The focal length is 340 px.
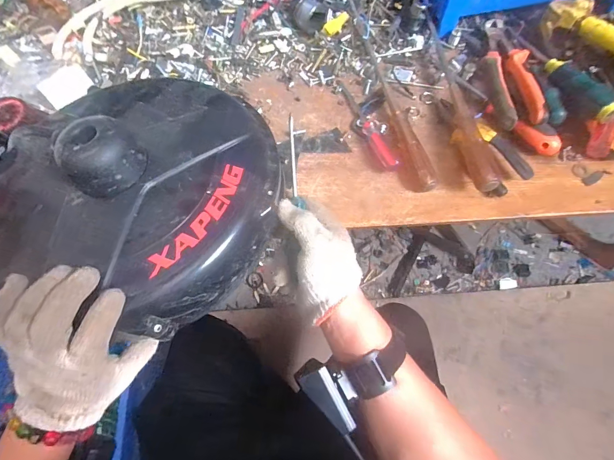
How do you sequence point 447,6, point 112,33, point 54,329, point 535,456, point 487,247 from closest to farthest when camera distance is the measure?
point 54,329 → point 447,6 → point 112,33 → point 535,456 → point 487,247

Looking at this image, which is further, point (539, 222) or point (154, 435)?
point (539, 222)

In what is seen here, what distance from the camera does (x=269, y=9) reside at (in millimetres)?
544

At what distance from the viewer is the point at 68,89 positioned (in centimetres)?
49.0

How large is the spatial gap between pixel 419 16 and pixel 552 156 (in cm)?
27.9

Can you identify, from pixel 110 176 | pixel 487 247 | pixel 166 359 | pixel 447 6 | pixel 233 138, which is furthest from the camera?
pixel 487 247

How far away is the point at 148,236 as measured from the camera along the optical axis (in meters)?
0.304

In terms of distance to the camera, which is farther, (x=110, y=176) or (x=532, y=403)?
(x=532, y=403)

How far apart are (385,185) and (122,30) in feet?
1.657

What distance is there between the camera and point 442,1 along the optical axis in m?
0.495

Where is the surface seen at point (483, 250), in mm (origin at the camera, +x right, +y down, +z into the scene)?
(599, 68, 1169)

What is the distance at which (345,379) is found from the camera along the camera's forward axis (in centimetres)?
32.8

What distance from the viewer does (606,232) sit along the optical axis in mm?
1112

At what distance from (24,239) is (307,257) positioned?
0.266 m

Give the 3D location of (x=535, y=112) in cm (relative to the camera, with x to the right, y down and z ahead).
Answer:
(27.6, -14.2, 41.7)

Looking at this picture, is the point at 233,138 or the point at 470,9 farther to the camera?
the point at 470,9

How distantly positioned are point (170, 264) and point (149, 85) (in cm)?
25.1

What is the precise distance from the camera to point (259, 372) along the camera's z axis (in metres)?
0.535

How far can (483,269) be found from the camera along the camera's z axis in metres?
1.143

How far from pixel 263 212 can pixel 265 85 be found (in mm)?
281

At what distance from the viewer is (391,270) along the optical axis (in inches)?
45.61

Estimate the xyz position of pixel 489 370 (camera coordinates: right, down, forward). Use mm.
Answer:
(535, 414, 1013)

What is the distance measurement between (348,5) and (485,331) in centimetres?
97.3
